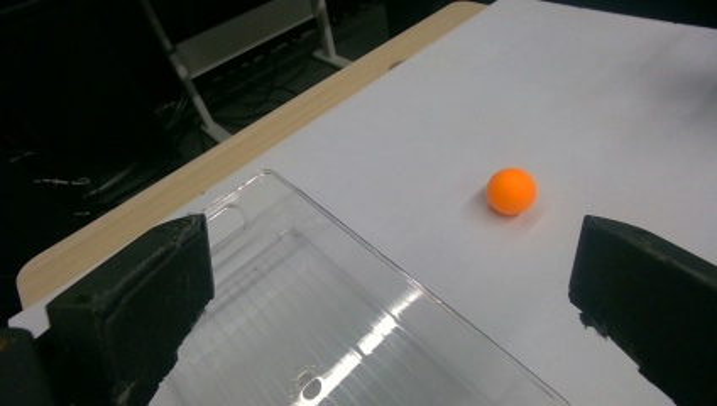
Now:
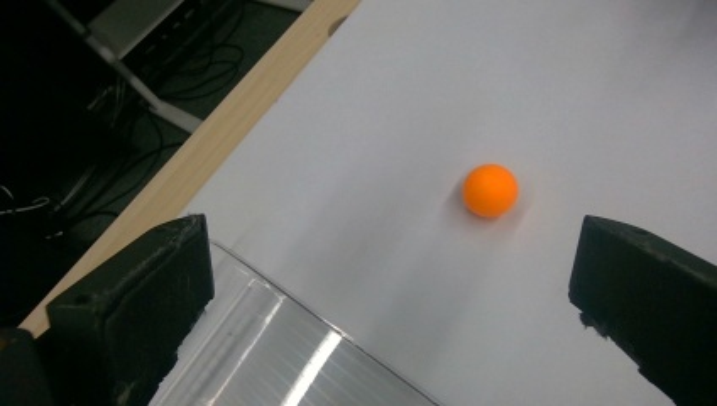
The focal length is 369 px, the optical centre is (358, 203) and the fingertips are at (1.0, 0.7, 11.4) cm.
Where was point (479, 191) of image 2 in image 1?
[502, 187]
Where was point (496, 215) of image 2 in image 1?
[515, 213]
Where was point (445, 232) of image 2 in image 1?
[466, 224]
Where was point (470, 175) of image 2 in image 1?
[495, 176]
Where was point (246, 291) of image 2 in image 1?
[276, 239]
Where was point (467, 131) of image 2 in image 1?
[496, 153]
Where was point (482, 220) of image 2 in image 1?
[502, 217]
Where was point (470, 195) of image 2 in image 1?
[493, 194]
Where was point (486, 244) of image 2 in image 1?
[501, 239]
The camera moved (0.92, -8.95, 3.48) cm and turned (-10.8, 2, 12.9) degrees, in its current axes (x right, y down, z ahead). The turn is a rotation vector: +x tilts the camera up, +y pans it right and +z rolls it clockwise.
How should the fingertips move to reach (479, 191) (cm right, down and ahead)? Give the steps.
Match in image 1: (502, 187)
Lens distortion: small
Corrected for the turn = (502, 187) rotated by (10.8, -2, -12.9) degrees = (477, 86)
Disparity in y = 86 − 191 = -105 px
Pixels from centre = 86 − 203 = -117 px
Depth = (focal length × move down − pixels from centre × move ahead) ÷ disparity = (369 × (-8.95) − (-117) × 3.48) ÷ (-105) = (-3302.55 − (-407.16)) ÷ (-105) = -2895.39 ÷ (-105) = 27.6 cm
Right of the camera = (x − centre x) × depth ÷ focal length = (479 − 358) × 27.6 ÷ 369 = 9.1 cm
Down from the camera = (y − centre y) × depth ÷ focal length = (191 − 203) × 27.6 ÷ 369 = -0.9 cm
From the fingertips = (right, down, depth) − fingertips = (9.1, -0.9, 27.6) − (1.0, 0.7, 11.4) = (8.1, -1.6, 16.2) cm
Between the fingers? no
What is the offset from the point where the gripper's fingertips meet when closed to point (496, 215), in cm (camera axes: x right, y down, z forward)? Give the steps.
Match in image 1: (515, 213)
Lens distortion: small
Corrected for the turn = (515, 213) rotated by (10.8, -2, -12.9) degrees = (494, 109)
Disparity in y = 109 − 215 = -106 px
Pixels from centre = 109 − 203 = -94 px
Depth = (focal length × move down − pixels from centre × move ahead) ÷ disparity = (369 × (-8.95) − (-94) × 3.48) ÷ (-106) = (-3302.55 − (-327.12)) ÷ (-106) = -2975.43 ÷ (-106) = 28.1 cm
Right of the camera = (x − centre x) × depth ÷ focal length = (496 − 358) × 28.1 ÷ 369 = 10.5 cm
Down from the camera = (y − centre y) × depth ÷ focal length = (215 − 203) × 28.1 ÷ 369 = 0.9 cm
From the fingertips = (right, down, depth) − fingertips = (10.5, 0.9, 28.1) − (1.0, 0.7, 11.4) = (9.5, 0.2, 16.7) cm
Between the fingers? no
